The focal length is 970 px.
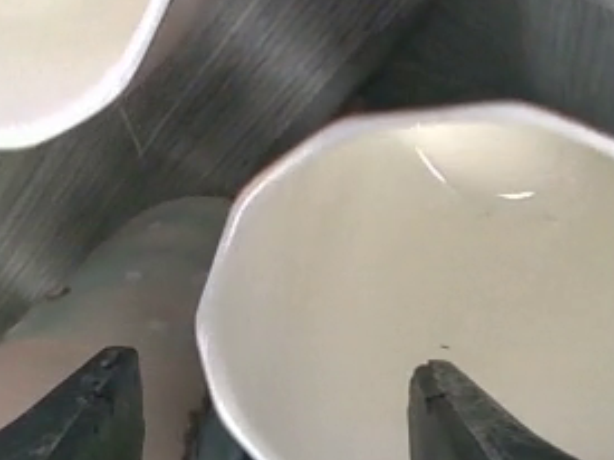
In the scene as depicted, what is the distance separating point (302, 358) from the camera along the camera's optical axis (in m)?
0.169

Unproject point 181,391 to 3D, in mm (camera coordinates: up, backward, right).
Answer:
(-32, -191, -25)

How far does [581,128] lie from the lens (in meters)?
0.123

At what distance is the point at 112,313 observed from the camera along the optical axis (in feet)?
0.683

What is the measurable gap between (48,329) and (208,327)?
6.8 centimetres

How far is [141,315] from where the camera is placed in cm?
20.9

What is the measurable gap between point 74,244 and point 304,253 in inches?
5.64

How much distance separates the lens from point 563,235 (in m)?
0.222

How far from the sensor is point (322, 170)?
15.0 centimetres

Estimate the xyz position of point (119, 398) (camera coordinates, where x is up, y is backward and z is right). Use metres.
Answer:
(-0.023, -0.128, -0.025)

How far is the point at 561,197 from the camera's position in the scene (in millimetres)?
235

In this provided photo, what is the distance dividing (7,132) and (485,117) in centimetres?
7.0

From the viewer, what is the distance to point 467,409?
0.116m

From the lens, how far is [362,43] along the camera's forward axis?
243mm

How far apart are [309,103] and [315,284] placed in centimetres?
9.1

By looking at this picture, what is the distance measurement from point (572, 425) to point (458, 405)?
0.059 metres

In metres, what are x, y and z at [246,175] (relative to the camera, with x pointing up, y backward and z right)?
(0.015, -0.268, -0.017)

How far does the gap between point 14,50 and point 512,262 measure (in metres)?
0.120
